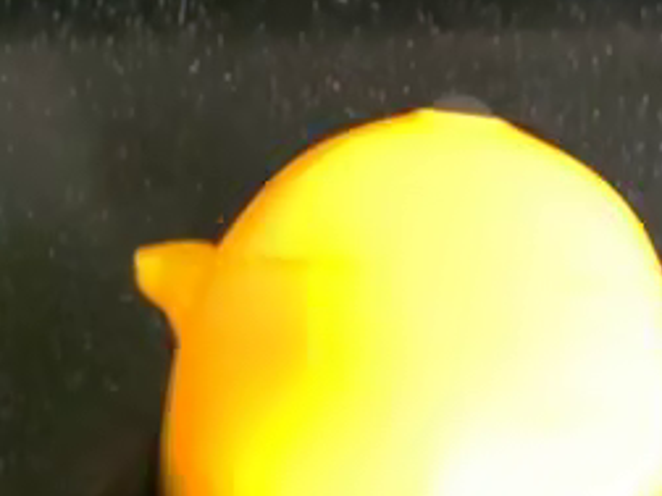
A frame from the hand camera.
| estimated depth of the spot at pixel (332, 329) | 73 millimetres. |
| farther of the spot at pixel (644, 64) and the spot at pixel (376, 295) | The spot at pixel (644, 64). |
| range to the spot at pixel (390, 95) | 231 millimetres. |
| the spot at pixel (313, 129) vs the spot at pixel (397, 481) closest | The spot at pixel (397, 481). |
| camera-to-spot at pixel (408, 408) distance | 69 millimetres. |
